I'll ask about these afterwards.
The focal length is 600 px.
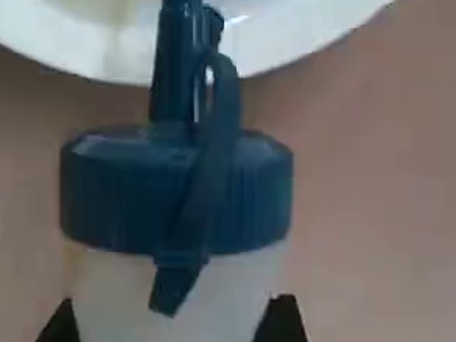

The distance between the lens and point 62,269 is 245 mm.
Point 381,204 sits 290 mm from the camera.
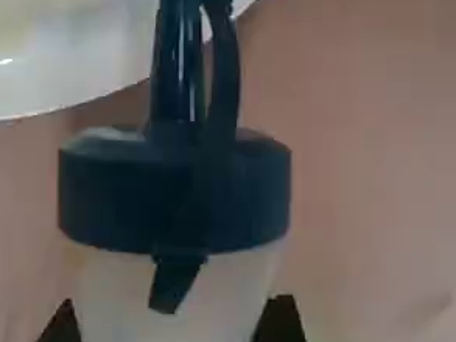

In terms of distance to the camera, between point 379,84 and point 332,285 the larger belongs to point 332,285.
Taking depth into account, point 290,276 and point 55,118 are 253 mm apart.
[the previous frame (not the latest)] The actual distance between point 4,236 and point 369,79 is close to 152 mm.
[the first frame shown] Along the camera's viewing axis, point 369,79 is 237 mm out.
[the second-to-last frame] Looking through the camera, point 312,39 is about 185 mm away.
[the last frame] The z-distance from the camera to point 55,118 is 223 mm.
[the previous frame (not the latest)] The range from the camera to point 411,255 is 327 mm.
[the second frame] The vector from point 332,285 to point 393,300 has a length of 121 mm.
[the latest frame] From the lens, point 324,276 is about 454 mm away.
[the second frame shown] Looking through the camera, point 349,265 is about 453 mm away.
